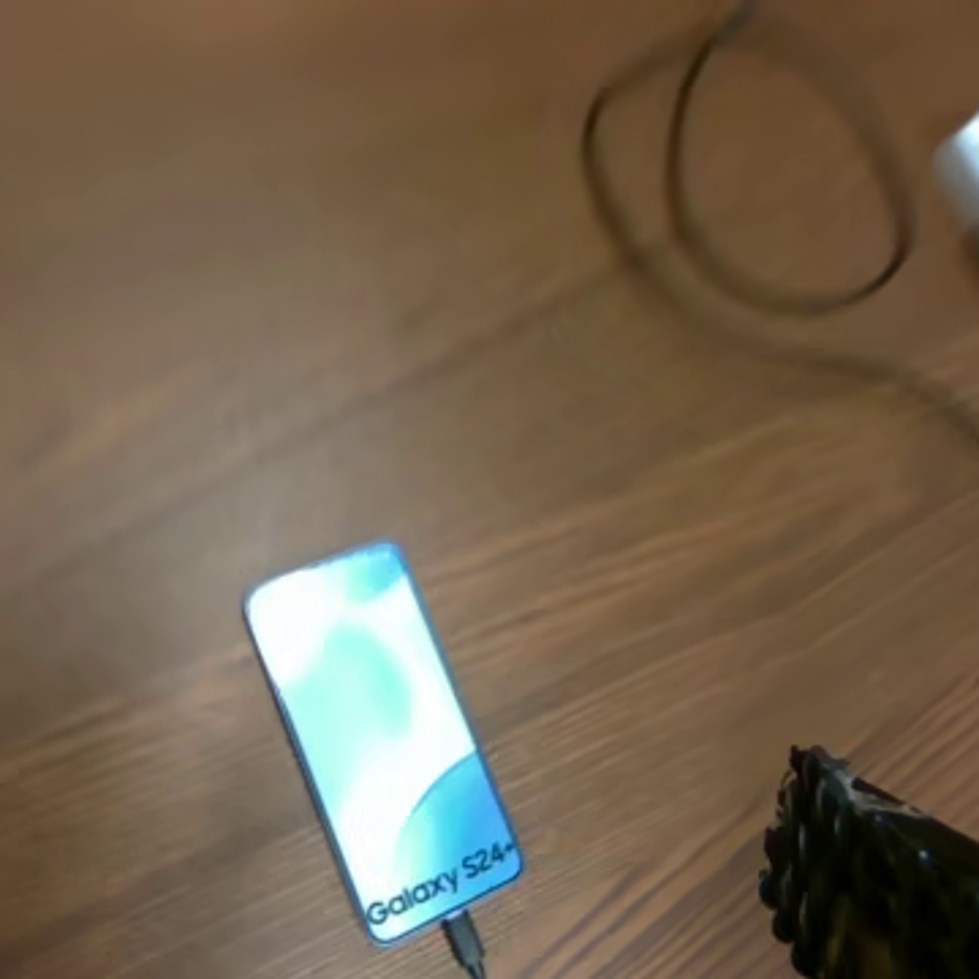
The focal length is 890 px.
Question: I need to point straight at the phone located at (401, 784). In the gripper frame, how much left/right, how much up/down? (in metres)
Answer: Shift 0.014m right and 0.209m down.

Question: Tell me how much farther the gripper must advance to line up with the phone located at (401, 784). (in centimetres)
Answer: Around 21.6cm to go.

